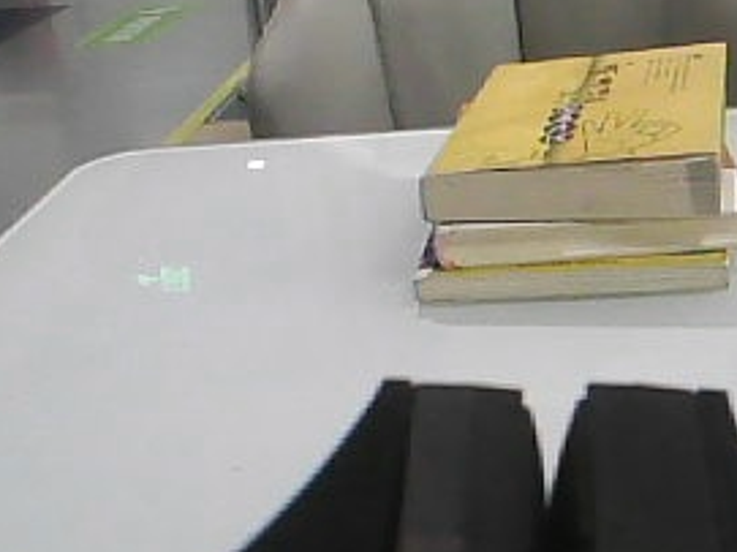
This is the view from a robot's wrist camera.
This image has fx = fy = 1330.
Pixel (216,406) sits 23.4 in from the camera.
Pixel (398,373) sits 23.5 in from the camera.
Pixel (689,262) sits 24.6 in from the camera.
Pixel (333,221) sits 31.1 in from the camera.
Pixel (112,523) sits 20.5 in from the camera.
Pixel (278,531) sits 3.8 in from the camera.
